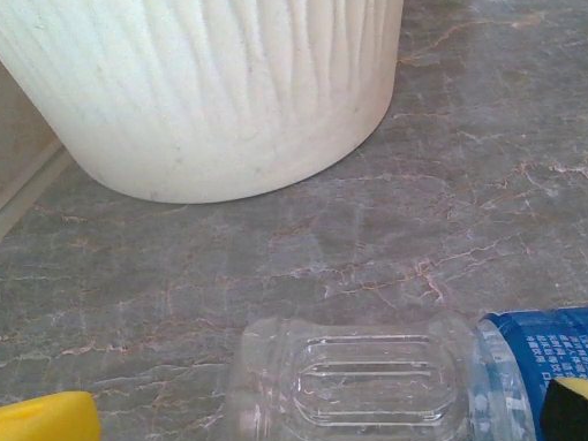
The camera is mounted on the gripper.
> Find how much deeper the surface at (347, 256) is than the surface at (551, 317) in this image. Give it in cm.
9.5 centimetres
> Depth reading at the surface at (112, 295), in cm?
21.5 centimetres
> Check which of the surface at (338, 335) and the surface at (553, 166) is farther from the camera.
the surface at (553, 166)
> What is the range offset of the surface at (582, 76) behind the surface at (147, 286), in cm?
6.8 centimetres
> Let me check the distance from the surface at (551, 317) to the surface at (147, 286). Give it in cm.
17.0 centimetres
